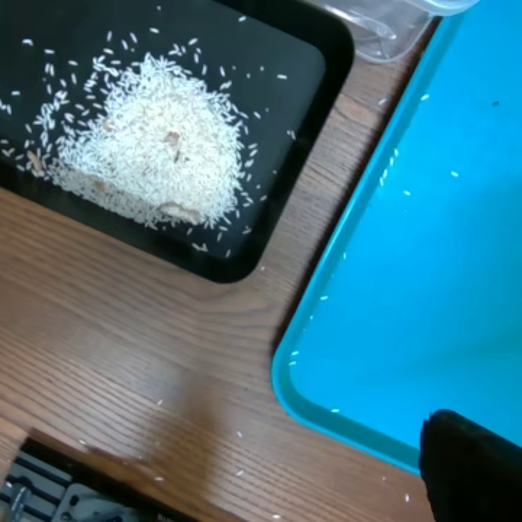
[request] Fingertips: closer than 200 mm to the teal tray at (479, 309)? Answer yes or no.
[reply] no
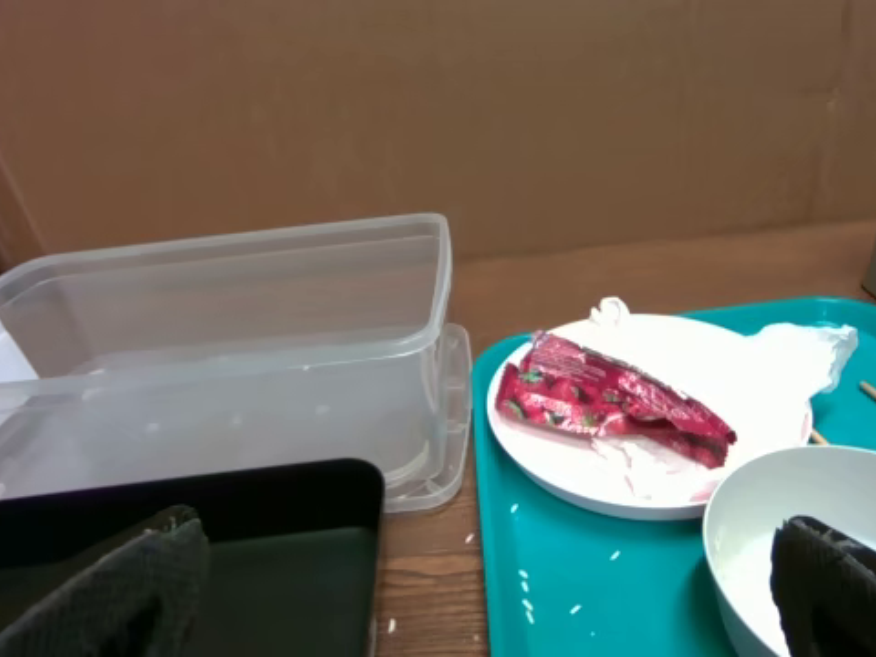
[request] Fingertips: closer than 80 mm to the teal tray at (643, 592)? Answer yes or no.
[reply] no
